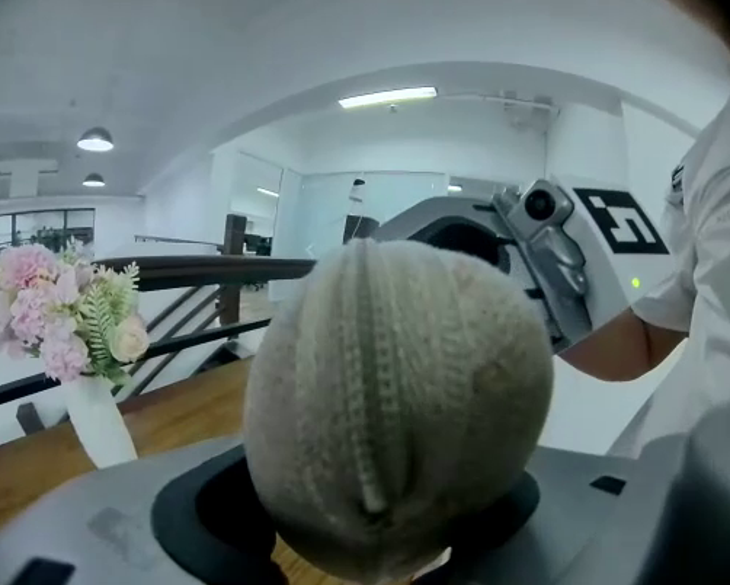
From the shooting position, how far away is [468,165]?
252.9cm

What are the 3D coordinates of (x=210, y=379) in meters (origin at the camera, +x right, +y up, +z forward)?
(-0.377, -0.205, 0.433)

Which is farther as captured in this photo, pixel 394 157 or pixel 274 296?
pixel 274 296

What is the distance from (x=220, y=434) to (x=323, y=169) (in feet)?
12.706

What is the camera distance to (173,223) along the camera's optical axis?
285.0 cm

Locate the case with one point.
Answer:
[399,399]

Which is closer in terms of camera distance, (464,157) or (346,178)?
(464,157)

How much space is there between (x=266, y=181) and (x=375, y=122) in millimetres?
1905

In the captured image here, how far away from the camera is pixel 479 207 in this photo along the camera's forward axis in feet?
0.436

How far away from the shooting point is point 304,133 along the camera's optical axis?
3309mm

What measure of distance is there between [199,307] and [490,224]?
2179 mm

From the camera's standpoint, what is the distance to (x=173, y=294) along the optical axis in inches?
57.15

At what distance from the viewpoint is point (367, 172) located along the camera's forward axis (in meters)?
3.140

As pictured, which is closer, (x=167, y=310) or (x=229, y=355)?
(x=167, y=310)

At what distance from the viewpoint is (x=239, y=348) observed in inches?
73.81

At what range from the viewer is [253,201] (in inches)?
124.32

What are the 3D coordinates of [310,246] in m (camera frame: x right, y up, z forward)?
(-0.913, 0.790, 3.645)

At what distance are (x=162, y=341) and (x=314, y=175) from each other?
378.4 cm
